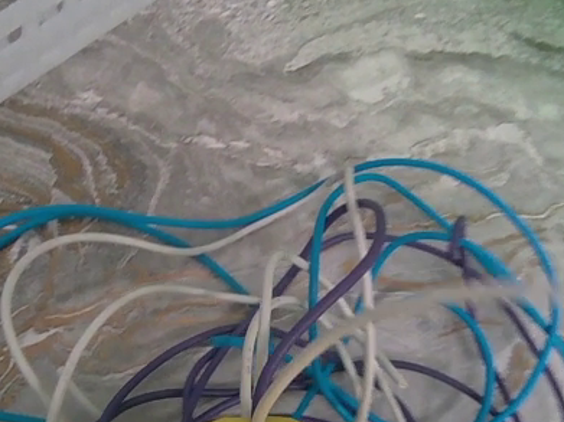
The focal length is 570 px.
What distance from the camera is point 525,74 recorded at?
0.19 metres

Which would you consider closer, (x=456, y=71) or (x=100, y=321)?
(x=100, y=321)

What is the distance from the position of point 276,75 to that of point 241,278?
0.202ft

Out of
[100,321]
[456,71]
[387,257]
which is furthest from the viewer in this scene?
[456,71]

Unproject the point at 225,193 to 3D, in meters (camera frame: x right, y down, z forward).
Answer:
(-0.015, -0.004, 0.145)

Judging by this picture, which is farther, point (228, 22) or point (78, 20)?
point (228, 22)

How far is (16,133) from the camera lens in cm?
13.9

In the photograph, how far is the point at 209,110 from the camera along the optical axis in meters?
0.15

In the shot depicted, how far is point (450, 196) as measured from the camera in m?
0.16

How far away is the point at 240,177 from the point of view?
148mm

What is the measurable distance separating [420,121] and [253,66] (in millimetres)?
51

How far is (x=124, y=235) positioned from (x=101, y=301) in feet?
0.06

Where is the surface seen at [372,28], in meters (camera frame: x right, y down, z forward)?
(0.028, -0.056, 0.179)

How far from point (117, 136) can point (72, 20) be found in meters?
0.03

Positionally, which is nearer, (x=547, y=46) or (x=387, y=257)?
(x=387, y=257)

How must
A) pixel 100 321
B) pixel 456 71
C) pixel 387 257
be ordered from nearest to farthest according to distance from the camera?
pixel 100 321 → pixel 387 257 → pixel 456 71

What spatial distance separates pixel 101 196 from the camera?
0.14 meters

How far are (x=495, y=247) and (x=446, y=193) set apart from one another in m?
0.02

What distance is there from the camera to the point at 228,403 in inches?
4.83

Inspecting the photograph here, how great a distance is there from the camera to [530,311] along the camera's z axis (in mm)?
151

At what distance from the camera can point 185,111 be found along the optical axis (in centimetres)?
15.2

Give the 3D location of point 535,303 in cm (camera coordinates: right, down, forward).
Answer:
(6.7, 2.5, 15.3)
